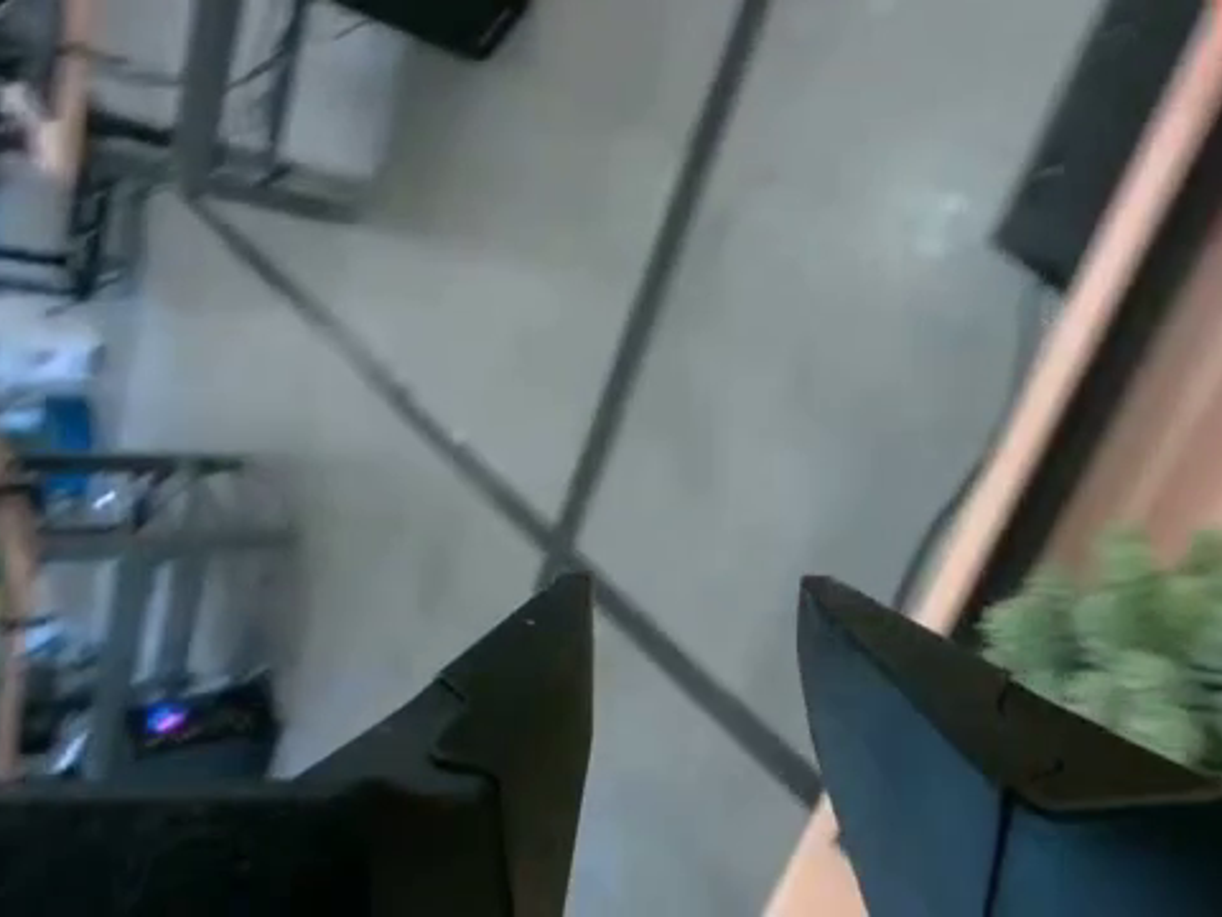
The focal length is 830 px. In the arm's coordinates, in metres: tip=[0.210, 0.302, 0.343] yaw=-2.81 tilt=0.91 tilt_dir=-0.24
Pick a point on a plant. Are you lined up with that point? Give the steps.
Plant: at (1213, 653)
Spot straight below the gripper: (1199, 565)
Error right in the image: about 0.009 m
Error up in the image: about -0.026 m
Image right, in the arm's axes = (cos(yaw), sin(yaw)) = (cos(-2.81), sin(-2.81)) = (-0.946, -0.326)
Image up, in the arm's axes = (-sin(yaw), cos(yaw)) = (0.326, -0.946)
Move = error right * image right + error up * image up = 0.009 * (-0.946, -0.326) + (-0.026) * (0.326, -0.946) = (-0.017, 0.022) m
Target = tip + move = (0.210, 0.302) + (-0.017, 0.022) = (0.193, 0.324) m
Length of the move = sqrt((-0.017)^2 + 0.022^2) = 0.028 m
Lined up (within 0.02 m)? 0.028 >= 0.02, so no
